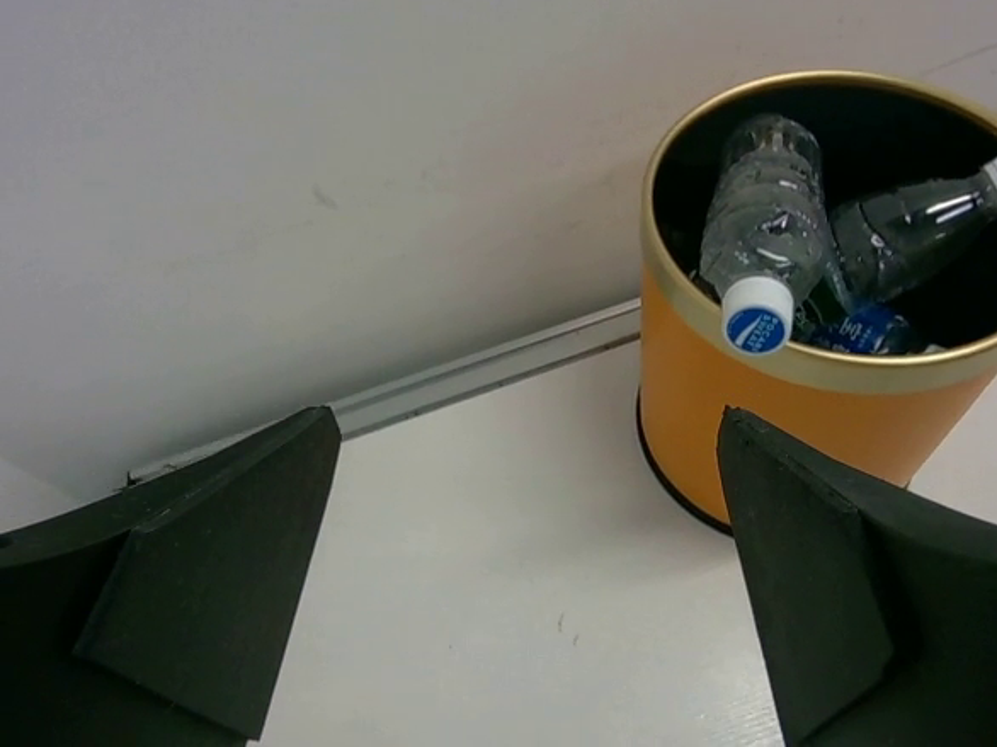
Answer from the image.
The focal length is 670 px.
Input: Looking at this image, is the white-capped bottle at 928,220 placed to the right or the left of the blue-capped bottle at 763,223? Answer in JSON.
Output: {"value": "right"}
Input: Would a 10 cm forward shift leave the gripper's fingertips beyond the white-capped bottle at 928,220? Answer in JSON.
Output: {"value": false}
